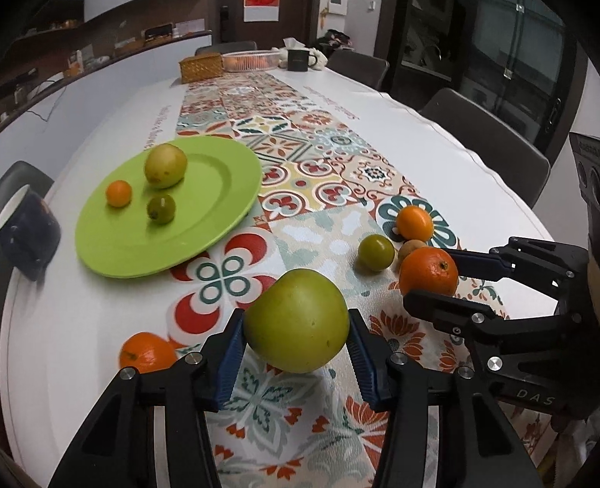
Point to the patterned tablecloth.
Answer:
(299, 177)

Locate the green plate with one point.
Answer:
(222, 192)

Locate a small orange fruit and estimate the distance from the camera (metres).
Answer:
[119, 192], 0.194 metres

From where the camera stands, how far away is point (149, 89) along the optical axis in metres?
0.684

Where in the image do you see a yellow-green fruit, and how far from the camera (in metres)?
(165, 165), 0.202 metres

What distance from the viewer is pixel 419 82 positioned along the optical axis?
5.313 feet

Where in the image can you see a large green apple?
[296, 319]

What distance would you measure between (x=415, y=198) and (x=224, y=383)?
10.52 inches

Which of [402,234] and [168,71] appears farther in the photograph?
[168,71]

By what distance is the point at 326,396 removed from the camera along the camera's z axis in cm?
12.3

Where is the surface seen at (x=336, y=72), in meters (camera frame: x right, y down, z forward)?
(0.158, -0.734, 0.802)

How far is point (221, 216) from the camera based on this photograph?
191 millimetres

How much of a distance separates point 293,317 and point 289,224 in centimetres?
13.5

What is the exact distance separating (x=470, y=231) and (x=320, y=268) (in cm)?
19.7

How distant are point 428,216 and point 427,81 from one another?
239.6cm

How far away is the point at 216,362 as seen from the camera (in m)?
0.070

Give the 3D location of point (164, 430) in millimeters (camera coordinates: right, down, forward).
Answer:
(-86, 118, 95)

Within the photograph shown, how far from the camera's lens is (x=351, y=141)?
33.1 cm

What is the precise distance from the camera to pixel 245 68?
0.723m

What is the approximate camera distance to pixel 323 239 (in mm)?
202

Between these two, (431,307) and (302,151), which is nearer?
(431,307)

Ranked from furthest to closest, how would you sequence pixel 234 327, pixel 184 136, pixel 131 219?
1. pixel 184 136
2. pixel 131 219
3. pixel 234 327
